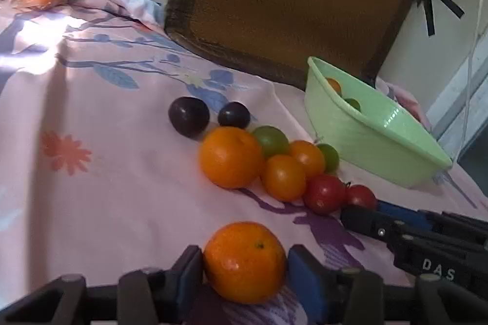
Prompt: What's the grasp width for the dark round fruit seen at (188, 114) in centimetres? Just the number.
Response: 2.8

Prompt: Calculate the distance from the dark round fruit seen at (188, 114) to the pink sheet seen at (18, 154). Answer in centimetres. Just the number.
Response: 11.7

Prompt: Estimate the distance from the camera to the dark round fruit seen at (188, 114). Answer in centimetres. Just the number.
Response: 24.1

